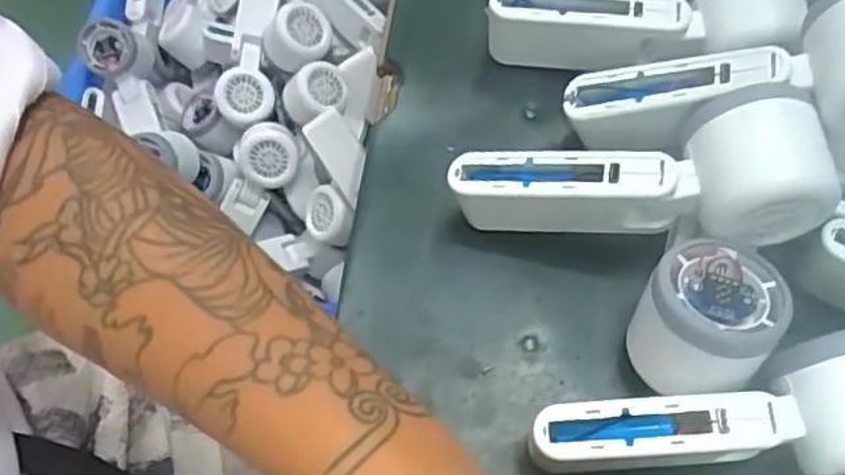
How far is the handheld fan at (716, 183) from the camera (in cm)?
33.6
